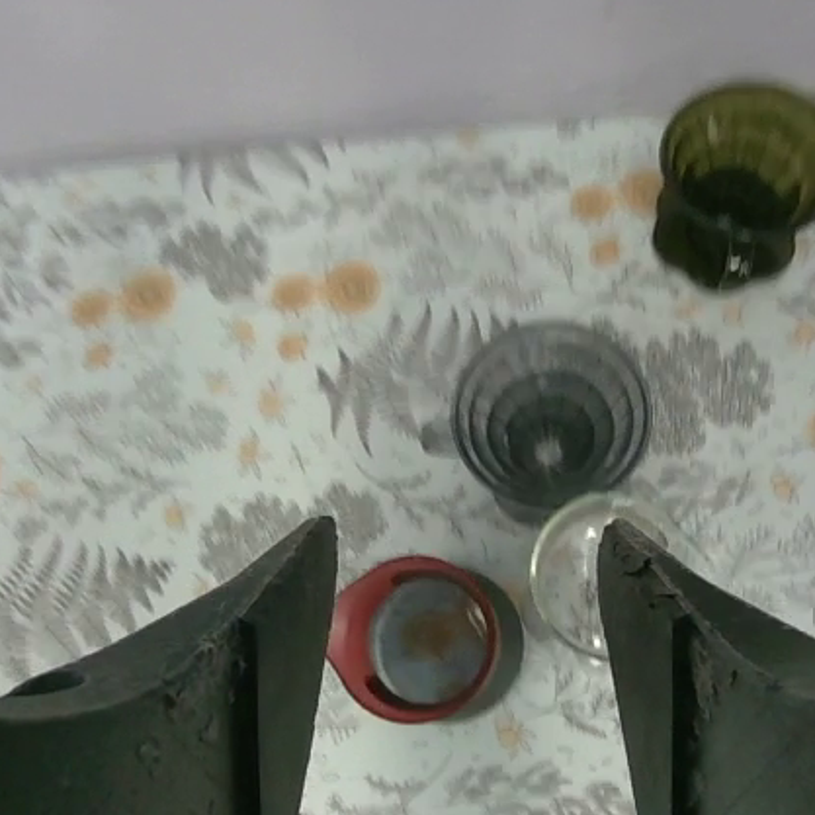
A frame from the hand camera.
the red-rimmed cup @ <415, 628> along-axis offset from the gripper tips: 127 mm
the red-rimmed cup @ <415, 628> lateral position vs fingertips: Left: 33 mm
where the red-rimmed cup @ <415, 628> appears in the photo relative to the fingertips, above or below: Below
